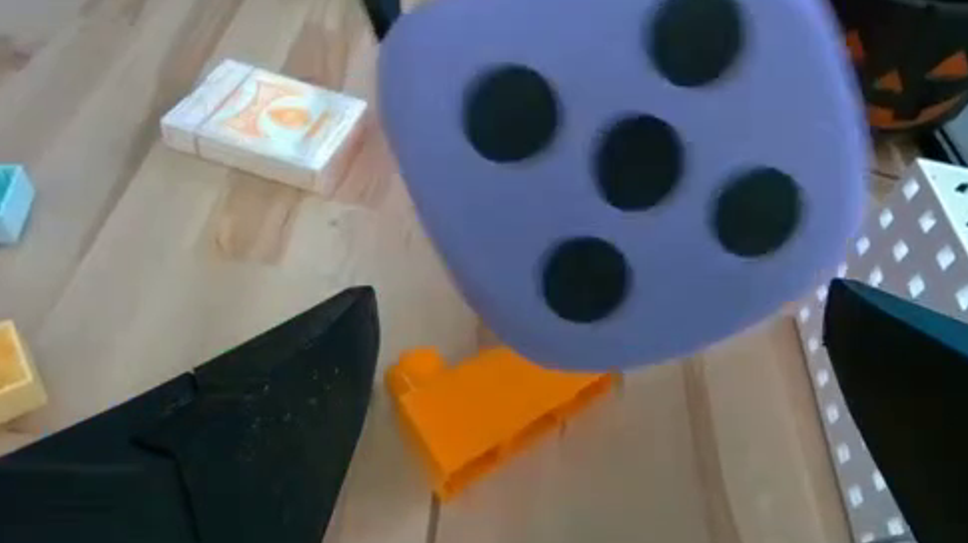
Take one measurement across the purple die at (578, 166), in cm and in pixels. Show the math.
True span ≈ 7.2 cm
Edges: (430, 233), (842, 48)
Apparent span = √((842 − 430)² + (233 − 48)²) = 452 px
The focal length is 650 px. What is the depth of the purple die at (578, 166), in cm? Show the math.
Distance = focal length × true span ÷ apparent span = 650 × 7.2 ÷ 452 = 10.4 cm
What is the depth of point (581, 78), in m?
0.101
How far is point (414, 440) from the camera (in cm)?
26.3
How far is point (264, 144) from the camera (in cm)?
35.3
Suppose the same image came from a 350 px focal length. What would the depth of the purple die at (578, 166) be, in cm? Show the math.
Distance = focal length × true span ÷ apparent span = 350 × 7.2 ÷ 452 = 5.6 cm
